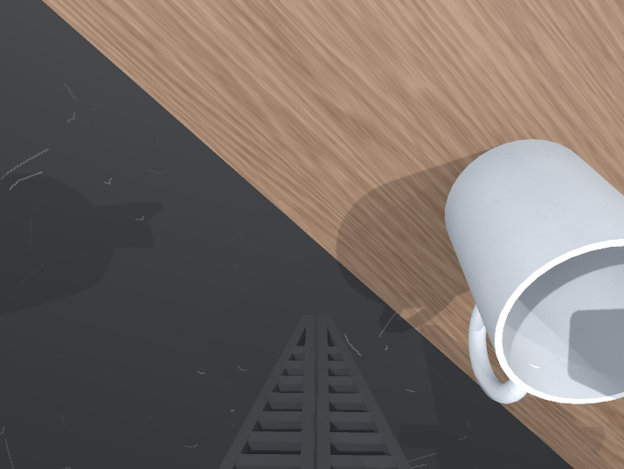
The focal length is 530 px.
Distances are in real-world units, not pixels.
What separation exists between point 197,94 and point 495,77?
0.516ft

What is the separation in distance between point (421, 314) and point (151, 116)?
208 millimetres

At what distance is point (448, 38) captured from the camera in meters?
0.265

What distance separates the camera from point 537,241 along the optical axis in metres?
0.213

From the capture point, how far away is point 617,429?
398 millimetres

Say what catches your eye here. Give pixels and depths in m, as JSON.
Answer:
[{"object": "mug", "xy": [521, 238], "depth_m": 0.221}]

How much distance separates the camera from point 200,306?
35.4 cm

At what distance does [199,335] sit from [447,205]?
18.9 centimetres

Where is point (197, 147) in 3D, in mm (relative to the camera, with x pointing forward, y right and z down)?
(298, -65, -49)

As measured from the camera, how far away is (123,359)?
1.243 feet

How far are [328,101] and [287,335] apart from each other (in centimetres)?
16.4

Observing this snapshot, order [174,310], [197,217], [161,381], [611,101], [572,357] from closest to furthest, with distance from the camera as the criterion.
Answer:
[572,357], [611,101], [197,217], [174,310], [161,381]

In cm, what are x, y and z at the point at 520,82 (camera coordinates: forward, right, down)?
(27.4, 10.8, -7.9)

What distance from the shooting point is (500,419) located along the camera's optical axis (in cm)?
39.8

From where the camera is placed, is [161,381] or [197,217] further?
[161,381]

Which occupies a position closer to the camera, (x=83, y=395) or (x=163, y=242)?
(x=163, y=242)

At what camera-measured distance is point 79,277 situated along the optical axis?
0.345m

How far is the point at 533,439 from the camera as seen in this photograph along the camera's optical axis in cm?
40.8
